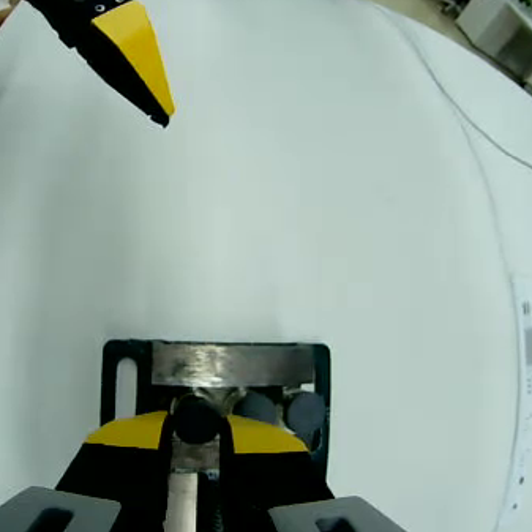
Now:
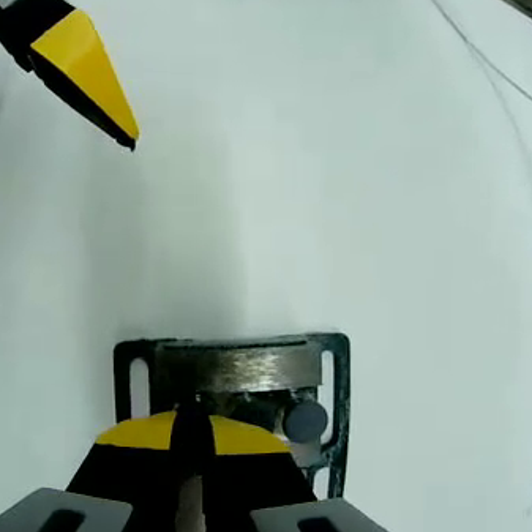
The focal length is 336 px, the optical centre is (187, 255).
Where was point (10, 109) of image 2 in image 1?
[8, 102]
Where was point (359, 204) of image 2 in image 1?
[341, 226]
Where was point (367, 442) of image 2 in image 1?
[345, 451]
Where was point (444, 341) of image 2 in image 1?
[416, 357]
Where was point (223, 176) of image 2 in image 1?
[217, 187]
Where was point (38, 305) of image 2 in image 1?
[21, 295]
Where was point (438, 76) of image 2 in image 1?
[418, 119]
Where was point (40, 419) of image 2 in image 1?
[11, 416]
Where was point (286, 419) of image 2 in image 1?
[286, 412]
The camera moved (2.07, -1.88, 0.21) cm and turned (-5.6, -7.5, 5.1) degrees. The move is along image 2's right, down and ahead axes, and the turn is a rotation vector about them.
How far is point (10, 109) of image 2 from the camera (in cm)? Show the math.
Same point in image 1: (8, 102)
Lens distortion: too large to triangulate
Depth by eye ≈ 23.9 cm
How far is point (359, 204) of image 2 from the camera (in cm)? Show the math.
Same point in image 1: (341, 226)
Lens distortion: too large to triangulate
Depth by eye ≈ 19.8 cm
